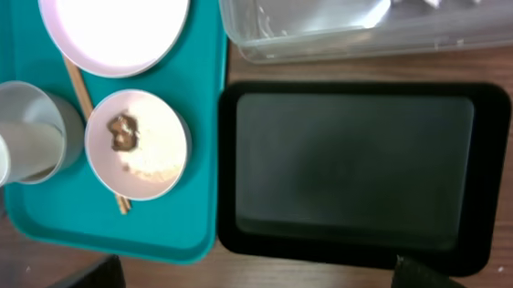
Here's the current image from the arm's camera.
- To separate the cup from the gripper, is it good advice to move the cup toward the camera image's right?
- No.
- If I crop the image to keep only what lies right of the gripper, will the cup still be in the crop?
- No.
